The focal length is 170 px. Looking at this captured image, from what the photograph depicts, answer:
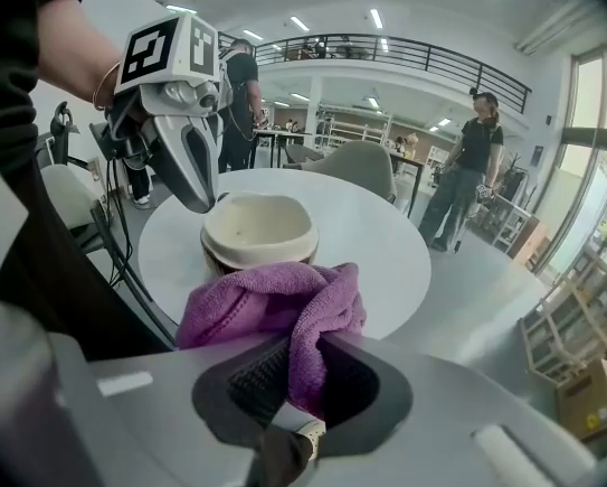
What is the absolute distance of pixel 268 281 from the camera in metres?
0.098

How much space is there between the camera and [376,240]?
26.6cm

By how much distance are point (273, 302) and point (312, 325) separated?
0.027 m

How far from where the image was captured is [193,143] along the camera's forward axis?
0.159 metres

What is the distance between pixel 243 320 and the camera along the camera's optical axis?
9.4cm

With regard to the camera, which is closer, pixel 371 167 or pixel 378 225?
pixel 378 225

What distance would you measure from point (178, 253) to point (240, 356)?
0.187 meters

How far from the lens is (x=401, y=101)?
11.730 feet

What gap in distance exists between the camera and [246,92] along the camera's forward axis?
1.267 meters

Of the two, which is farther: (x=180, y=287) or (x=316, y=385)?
(x=180, y=287)

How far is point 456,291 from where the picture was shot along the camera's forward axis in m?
1.179

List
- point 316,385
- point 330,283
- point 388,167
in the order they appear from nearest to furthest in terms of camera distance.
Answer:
1. point 316,385
2. point 330,283
3. point 388,167

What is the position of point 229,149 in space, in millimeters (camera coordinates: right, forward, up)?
(-769, 1551, 976)

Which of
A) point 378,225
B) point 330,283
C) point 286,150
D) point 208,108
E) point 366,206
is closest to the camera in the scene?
point 330,283

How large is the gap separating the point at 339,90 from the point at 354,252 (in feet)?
18.962

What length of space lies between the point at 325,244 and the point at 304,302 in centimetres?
15.2

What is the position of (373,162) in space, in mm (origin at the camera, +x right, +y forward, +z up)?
(337, 733, 388)

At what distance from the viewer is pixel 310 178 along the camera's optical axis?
0.480 meters

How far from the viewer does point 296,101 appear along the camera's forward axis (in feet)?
14.513

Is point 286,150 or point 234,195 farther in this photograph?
point 286,150

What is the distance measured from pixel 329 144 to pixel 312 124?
85.3 cm

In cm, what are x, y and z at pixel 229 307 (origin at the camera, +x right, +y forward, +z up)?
(-4.4, 9.2, -3.8)

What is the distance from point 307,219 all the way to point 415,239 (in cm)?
24.1
